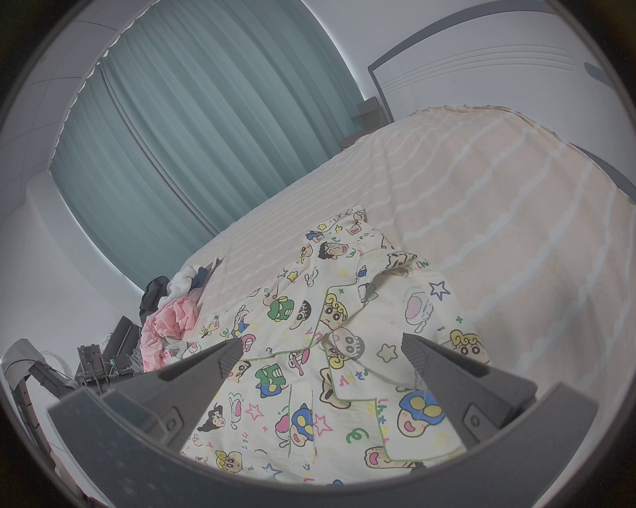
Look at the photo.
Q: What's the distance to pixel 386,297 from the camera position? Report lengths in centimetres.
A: Close to 21.6 cm.
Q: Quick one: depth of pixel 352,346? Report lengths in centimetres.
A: 19.6 cm, roughly.
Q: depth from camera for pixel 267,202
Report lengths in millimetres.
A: Roughly 1074 mm from the viewpoint.
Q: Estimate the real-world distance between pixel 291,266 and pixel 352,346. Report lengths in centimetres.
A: I get 21.3 cm.
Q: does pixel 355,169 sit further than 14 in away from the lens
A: yes
